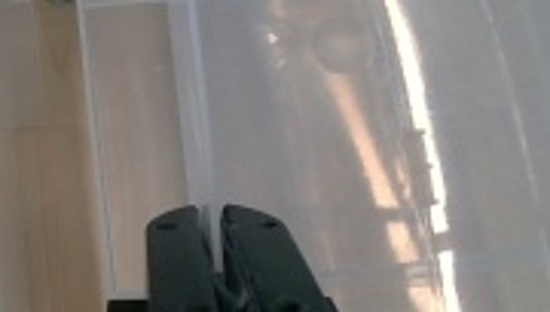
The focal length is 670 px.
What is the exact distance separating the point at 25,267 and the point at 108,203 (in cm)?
4.3

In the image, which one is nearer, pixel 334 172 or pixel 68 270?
pixel 334 172

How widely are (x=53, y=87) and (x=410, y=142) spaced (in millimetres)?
153

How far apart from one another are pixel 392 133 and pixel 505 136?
0.04 m

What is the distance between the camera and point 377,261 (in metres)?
0.23

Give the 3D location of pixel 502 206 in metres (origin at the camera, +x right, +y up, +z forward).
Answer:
(0.077, -0.018, 0.245)

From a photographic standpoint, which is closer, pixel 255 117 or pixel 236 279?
pixel 236 279

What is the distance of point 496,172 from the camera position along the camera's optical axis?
0.808 feet

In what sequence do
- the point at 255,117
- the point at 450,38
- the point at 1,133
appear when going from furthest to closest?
the point at 1,133 > the point at 450,38 > the point at 255,117

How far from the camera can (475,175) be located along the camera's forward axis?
24.4 cm

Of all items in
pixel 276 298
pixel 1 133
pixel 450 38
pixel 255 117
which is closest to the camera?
pixel 276 298

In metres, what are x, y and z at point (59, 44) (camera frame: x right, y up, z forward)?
(-0.098, 0.051, 0.294)

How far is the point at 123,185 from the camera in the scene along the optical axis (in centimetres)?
27.5

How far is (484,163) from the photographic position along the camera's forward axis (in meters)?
0.24

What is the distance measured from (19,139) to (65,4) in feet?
0.23

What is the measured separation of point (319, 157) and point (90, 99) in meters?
0.11

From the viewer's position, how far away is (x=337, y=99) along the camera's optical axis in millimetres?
234

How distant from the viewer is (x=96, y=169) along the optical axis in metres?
0.28

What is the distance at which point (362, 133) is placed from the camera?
0.23 meters

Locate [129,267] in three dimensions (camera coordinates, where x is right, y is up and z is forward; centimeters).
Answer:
(-6.0, -4.6, 26.7)

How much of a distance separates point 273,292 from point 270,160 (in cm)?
14.2

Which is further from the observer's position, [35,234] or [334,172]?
[35,234]

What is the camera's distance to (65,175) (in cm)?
27.3
